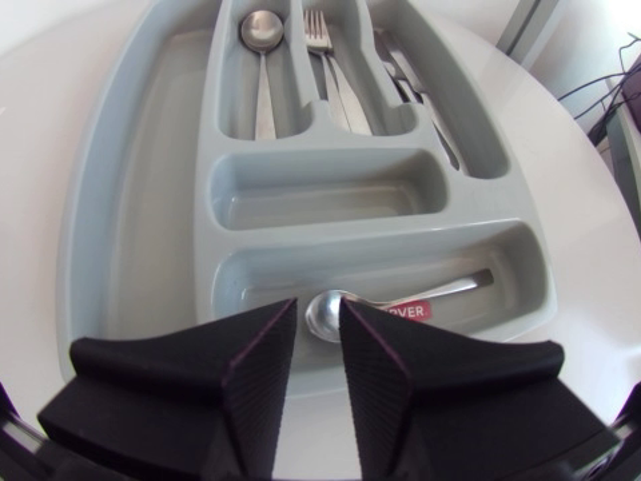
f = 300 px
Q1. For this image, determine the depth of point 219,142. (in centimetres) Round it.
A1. 15

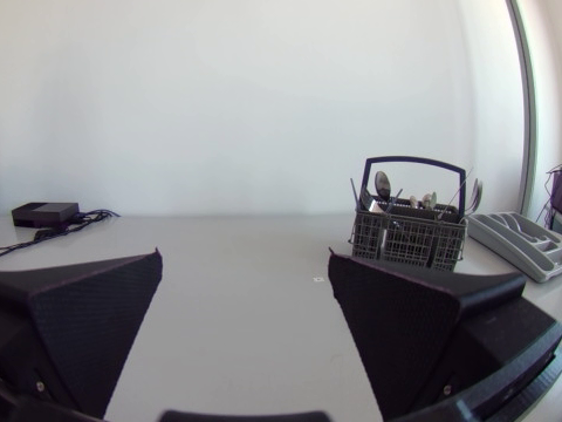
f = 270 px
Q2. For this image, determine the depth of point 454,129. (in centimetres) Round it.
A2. 86

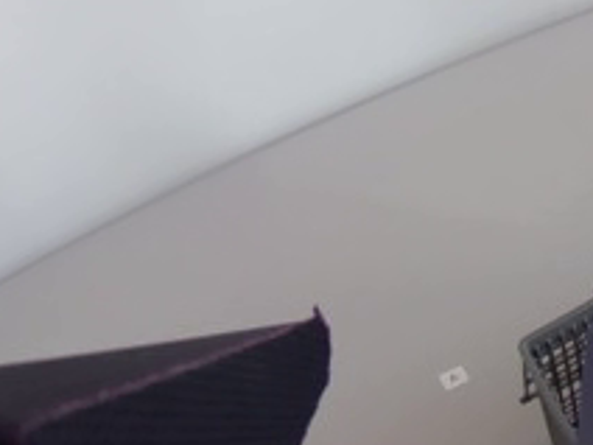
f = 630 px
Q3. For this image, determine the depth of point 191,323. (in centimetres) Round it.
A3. 56

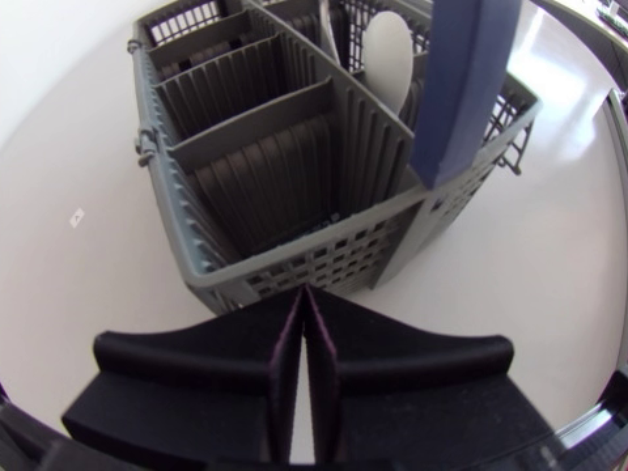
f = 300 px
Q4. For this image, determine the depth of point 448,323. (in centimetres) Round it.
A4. 17

